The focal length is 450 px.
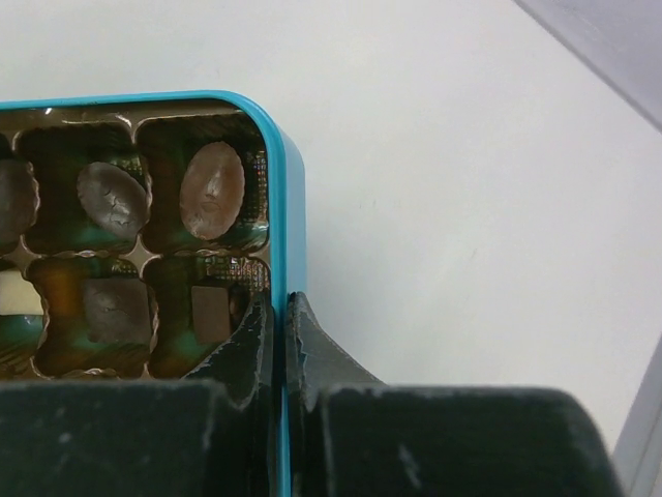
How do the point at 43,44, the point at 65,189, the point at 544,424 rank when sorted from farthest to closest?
the point at 43,44
the point at 65,189
the point at 544,424

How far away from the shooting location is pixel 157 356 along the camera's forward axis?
17.6 cm

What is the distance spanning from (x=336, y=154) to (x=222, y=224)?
0.192 metres

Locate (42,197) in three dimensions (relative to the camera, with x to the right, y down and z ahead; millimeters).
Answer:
(-117, -21, 171)

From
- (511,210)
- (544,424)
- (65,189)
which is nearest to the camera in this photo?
(544,424)

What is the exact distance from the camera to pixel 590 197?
410mm

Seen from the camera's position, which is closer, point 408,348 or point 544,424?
point 544,424

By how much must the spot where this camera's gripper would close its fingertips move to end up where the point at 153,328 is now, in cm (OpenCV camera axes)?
(-5.6, 1.5, 2.8)

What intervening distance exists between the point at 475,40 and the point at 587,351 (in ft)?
0.912

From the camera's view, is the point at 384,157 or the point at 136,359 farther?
the point at 384,157

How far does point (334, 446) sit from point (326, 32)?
379 millimetres

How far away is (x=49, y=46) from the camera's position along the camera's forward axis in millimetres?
284

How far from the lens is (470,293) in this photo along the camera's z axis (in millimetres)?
345

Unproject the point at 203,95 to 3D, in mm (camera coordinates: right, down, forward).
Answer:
(-39, -47, 134)

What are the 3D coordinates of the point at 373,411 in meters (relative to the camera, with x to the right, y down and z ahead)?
(0.003, 0.012, 0.033)

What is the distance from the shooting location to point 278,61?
1.117 ft

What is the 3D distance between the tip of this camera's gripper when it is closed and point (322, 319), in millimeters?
156

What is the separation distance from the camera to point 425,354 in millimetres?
320

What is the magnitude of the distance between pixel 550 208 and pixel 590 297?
78 mm

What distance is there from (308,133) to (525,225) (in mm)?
192

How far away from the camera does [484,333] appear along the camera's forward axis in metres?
0.340

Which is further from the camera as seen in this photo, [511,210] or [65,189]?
[511,210]

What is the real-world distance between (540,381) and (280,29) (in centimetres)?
33.2

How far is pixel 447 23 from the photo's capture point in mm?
407

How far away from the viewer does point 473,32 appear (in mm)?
414

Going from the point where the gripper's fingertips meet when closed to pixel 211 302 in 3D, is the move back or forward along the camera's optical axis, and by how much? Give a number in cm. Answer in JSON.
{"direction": "forward", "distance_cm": 2.9}

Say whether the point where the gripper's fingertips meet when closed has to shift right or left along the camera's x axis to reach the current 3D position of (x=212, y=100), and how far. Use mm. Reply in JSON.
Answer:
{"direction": "left", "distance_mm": 20}
